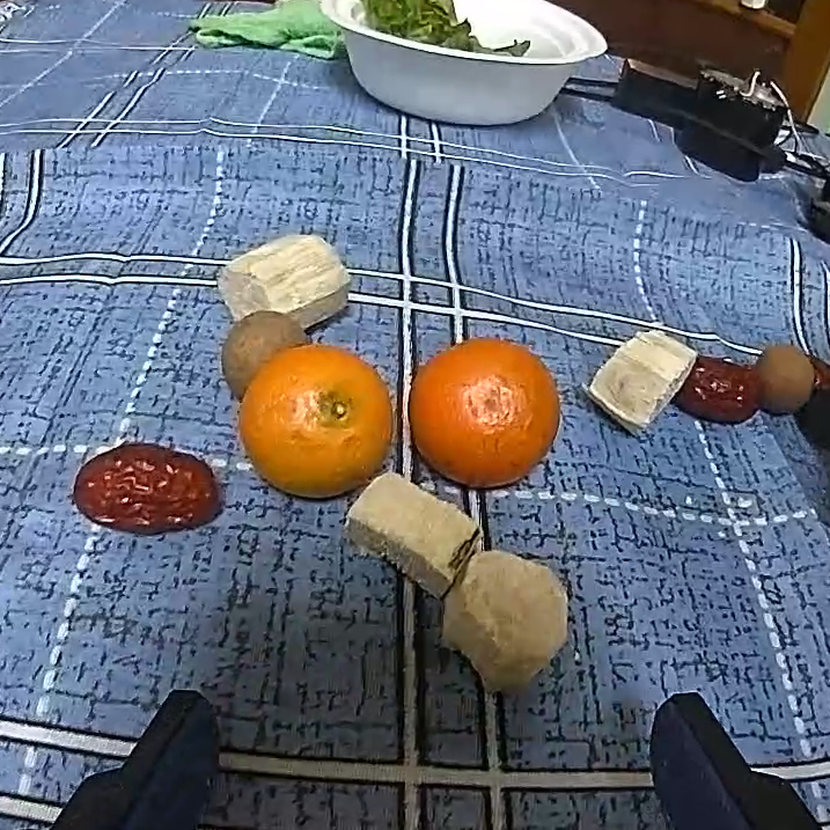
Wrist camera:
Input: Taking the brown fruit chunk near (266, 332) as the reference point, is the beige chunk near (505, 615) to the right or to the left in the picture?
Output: Right
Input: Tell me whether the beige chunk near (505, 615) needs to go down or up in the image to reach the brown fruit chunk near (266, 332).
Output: Up
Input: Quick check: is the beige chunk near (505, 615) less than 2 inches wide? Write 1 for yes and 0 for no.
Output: 1
